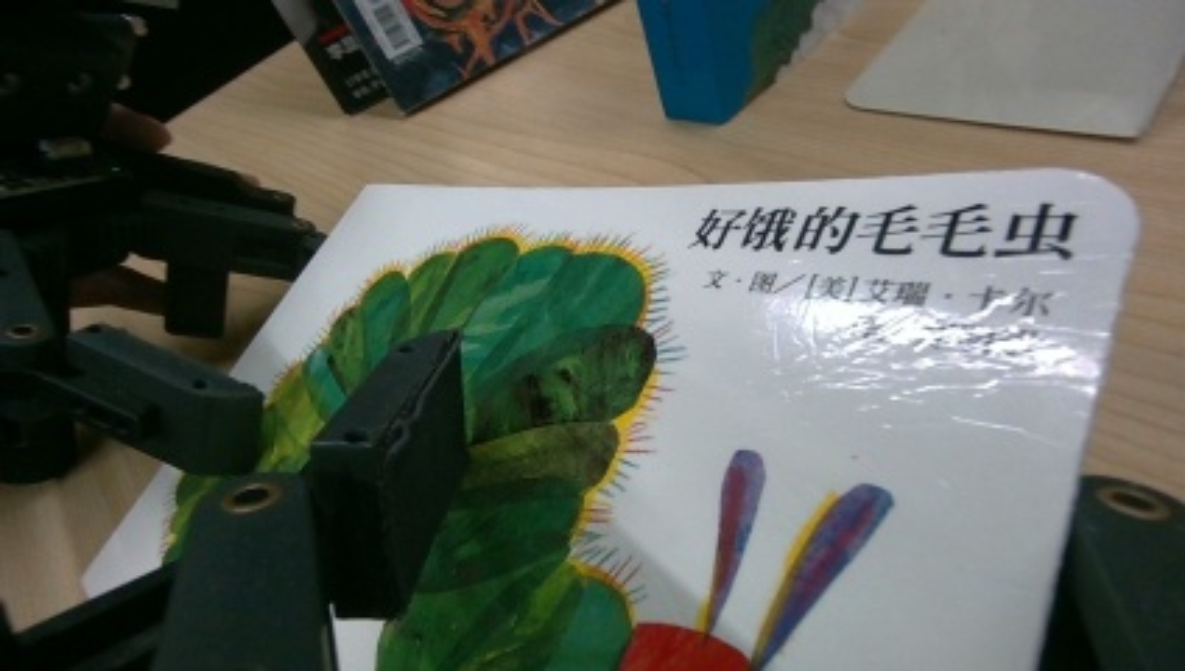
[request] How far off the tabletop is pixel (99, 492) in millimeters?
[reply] Its height is 0 millimetres.
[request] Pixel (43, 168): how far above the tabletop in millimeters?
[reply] It's 83 millimetres up.
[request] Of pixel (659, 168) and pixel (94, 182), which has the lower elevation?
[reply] Pixel (659, 168) is lower.
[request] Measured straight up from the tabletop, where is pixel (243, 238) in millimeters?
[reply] It's 42 millimetres up.
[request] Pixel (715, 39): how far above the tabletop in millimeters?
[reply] It's 32 millimetres up.
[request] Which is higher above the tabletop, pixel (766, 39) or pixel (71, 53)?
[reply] Pixel (71, 53) is higher.
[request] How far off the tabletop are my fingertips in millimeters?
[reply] I'd estimate 41 millimetres.
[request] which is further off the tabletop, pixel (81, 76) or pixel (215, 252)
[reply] Pixel (81, 76) is higher.
